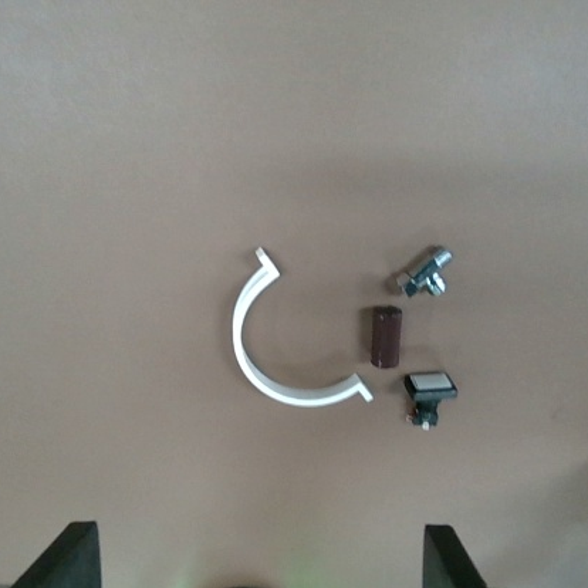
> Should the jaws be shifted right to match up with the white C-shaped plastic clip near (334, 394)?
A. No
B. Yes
B.
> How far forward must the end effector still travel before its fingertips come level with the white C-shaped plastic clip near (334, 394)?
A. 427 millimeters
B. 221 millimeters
A.
